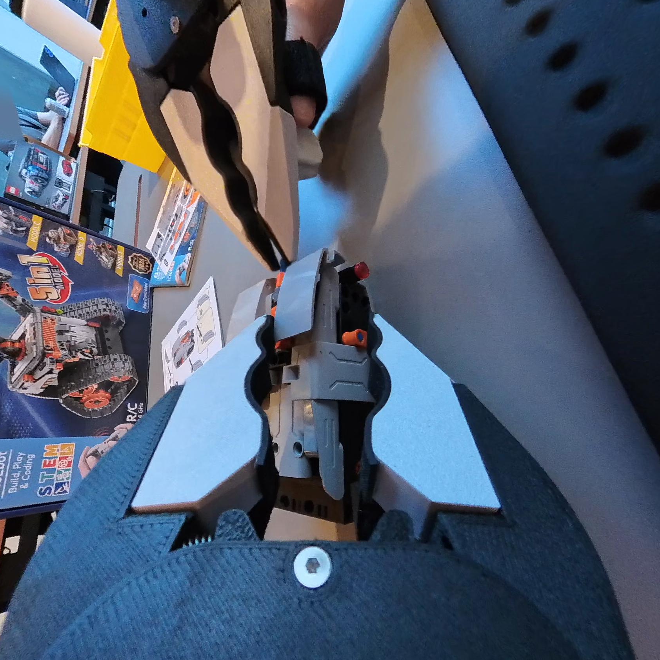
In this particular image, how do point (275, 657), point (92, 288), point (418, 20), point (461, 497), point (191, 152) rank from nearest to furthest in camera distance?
point (275, 657), point (461, 497), point (191, 152), point (418, 20), point (92, 288)

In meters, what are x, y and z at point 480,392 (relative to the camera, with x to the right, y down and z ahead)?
(0.062, 0.026, 0.130)

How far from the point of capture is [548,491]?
0.064 meters

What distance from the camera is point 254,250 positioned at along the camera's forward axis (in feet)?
0.544

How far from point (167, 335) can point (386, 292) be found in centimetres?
30.1

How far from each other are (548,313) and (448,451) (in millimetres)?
80

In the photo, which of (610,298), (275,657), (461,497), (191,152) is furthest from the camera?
(191,152)

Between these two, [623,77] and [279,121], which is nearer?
[623,77]

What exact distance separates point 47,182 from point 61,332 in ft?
6.606

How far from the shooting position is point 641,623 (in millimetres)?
88

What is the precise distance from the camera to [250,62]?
13.9cm

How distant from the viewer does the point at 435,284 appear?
15.4cm

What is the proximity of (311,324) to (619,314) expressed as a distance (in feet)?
0.322

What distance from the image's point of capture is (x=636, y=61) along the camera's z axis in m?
0.103

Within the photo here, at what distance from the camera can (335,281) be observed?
148 millimetres

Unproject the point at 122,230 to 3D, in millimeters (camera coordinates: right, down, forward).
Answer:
(-428, -202, 650)

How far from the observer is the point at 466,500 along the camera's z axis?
0.203 feet

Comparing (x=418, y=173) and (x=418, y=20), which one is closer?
(x=418, y=173)

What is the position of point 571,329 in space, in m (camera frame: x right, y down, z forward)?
(0.086, 0.000, 0.115)

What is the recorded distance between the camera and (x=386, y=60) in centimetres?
21.0

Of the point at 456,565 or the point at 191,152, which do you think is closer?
the point at 456,565

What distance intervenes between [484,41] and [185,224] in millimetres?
346

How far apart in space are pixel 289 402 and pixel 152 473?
0.248 ft
